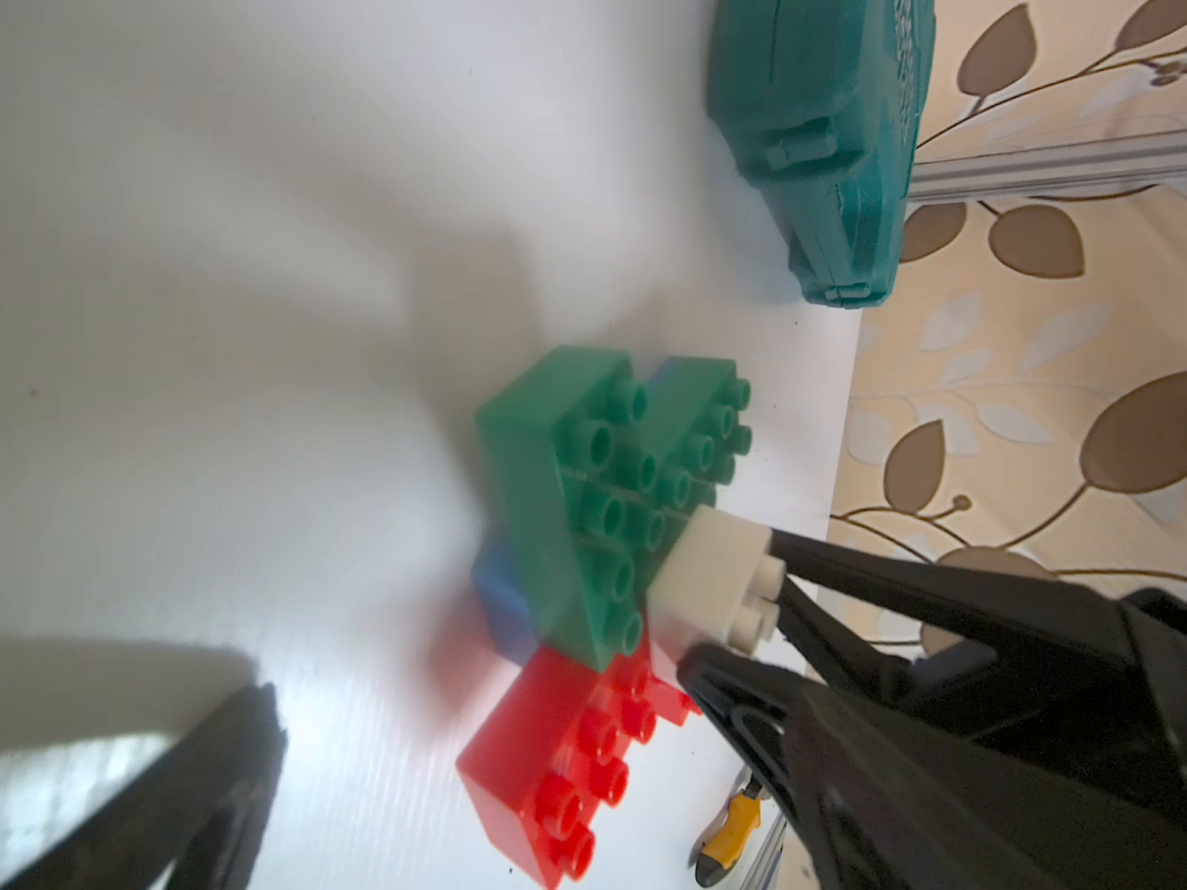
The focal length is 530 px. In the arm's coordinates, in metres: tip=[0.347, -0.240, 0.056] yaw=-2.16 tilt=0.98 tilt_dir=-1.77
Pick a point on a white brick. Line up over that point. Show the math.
White brick: pixel (711, 577)
Spot straight below the gripper: (389, 637)
Gap right in the picture ≈ 0.055 m
Gap up in the picture ≈ 0.008 m
Picture right, in the arm's axes = (cos(yaw), sin(yaw)) = (cos(-2.16), sin(-2.16)) = (-0.556, -0.831)
Picture up, in the arm's axes = (-sin(yaw), cos(yaw)) = (0.831, -0.556)
Move = gap right × picture right + gap up × picture up = 0.055 × (-0.556, -0.831) + 0.008 × (0.831, -0.556) = (-0.024, -0.050) m
Goal = tip + move = (0.347, -0.240) + (-0.024, -0.050) = (0.323, -0.290) m
Length of the move = √((-0.024)² + (-0.050)²) = 0.055 m
Lined up before moving (within 0.02 m)? 0.055 ≥ 0.02, so no
